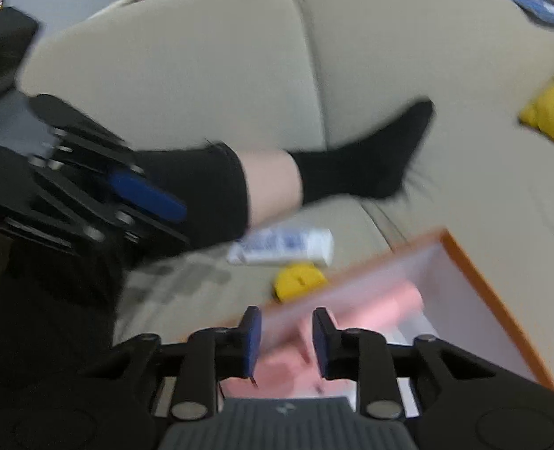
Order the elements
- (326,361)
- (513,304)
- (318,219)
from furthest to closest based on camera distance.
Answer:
(318,219)
(513,304)
(326,361)

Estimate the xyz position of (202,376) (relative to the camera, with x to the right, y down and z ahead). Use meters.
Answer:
(-0.018, 0.035, 0.070)

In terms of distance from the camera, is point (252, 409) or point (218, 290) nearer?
point (252, 409)

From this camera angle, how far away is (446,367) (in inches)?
2.62

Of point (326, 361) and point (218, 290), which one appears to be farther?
point (218, 290)

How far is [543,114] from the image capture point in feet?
1.787

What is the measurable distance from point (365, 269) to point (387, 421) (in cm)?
19.2

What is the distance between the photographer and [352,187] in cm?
45.6

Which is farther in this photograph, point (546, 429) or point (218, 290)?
point (218, 290)

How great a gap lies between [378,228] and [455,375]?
13.87 inches

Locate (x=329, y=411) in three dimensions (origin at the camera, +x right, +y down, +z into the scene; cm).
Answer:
(1.0, 3.6, 5.6)

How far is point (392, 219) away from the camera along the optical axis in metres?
0.421

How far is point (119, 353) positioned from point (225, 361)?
3.1 cm

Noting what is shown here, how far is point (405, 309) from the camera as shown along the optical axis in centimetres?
28.2

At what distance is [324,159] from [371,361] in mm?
390

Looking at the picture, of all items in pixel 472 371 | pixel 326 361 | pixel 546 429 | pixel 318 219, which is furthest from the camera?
pixel 318 219

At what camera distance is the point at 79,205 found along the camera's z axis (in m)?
0.157

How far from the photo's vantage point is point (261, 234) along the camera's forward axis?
1.337ft

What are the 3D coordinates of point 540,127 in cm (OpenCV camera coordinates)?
(60.6, -24.1, 56.4)

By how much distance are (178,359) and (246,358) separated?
0.069 ft

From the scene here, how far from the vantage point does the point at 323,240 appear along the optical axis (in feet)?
1.267

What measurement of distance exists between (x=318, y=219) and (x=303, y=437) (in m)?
0.386

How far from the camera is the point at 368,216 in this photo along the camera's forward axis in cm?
42.7
